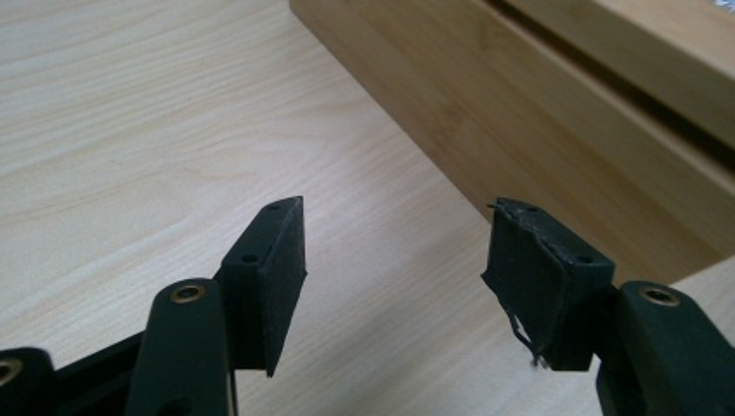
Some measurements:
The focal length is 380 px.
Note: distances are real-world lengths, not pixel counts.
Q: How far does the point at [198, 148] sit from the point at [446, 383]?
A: It's about 14.2 centimeters.
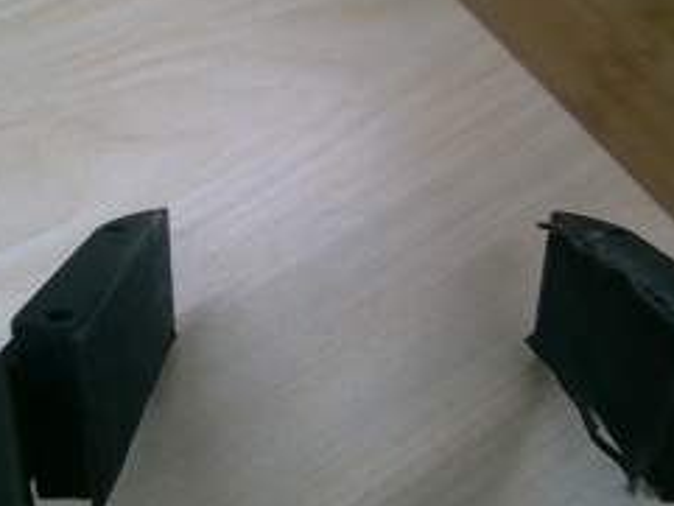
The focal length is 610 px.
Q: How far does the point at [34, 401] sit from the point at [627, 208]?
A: It's about 11.4 centimeters.
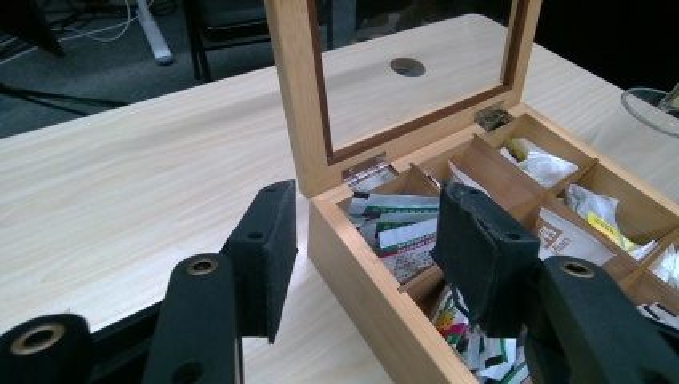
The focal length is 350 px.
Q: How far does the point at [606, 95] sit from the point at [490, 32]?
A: It's about 32.1 centimeters.
